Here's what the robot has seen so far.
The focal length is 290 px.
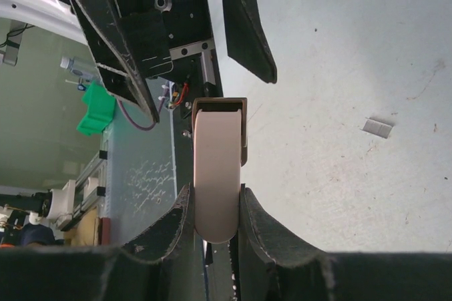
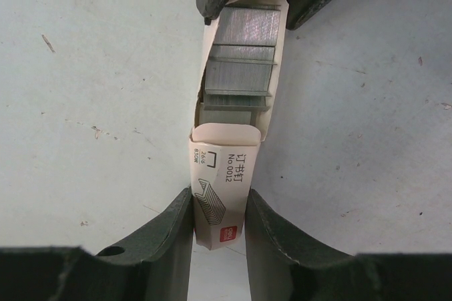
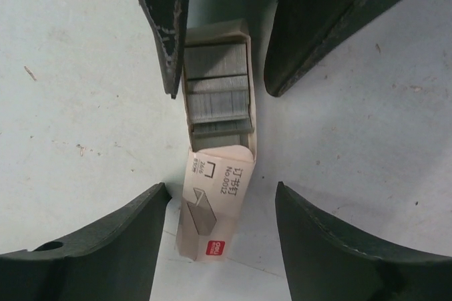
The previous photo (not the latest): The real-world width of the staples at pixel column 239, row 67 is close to 12 millimetres.
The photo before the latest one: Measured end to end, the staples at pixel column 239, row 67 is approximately 25 millimetres.
